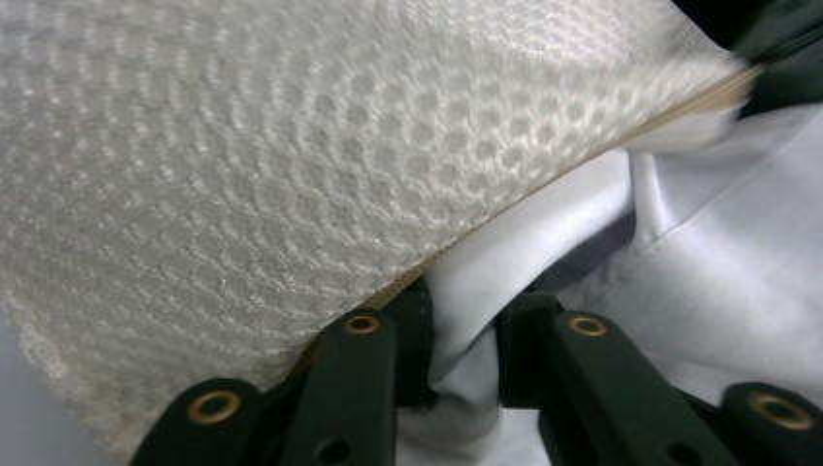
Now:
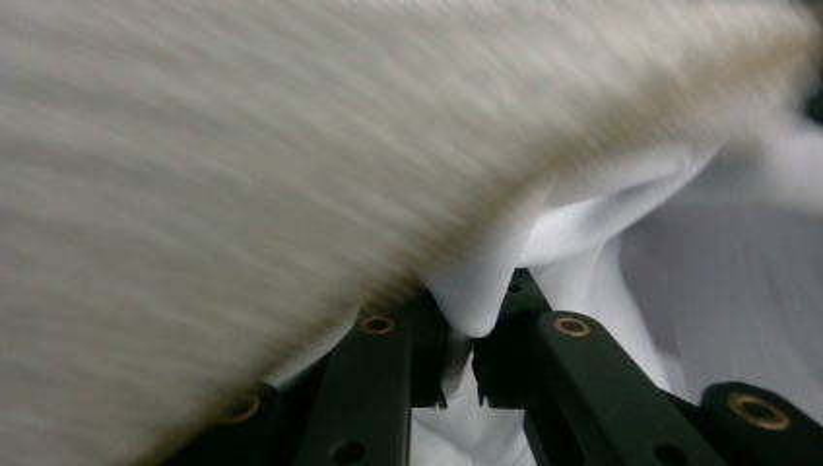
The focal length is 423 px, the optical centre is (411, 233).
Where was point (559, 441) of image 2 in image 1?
on the gripper
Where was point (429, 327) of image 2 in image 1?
on the gripper
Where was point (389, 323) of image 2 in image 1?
on the gripper
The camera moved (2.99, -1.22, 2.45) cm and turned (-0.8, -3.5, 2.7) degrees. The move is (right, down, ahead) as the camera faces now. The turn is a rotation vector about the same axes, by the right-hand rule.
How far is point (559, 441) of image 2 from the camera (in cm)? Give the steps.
Match in image 1: it moves with the camera, so can't triangulate
Depth by eye: about 6.8 cm
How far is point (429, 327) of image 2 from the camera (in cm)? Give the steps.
Match in image 1: it moves with the camera, so can't triangulate
Depth by eye: about 8.1 cm
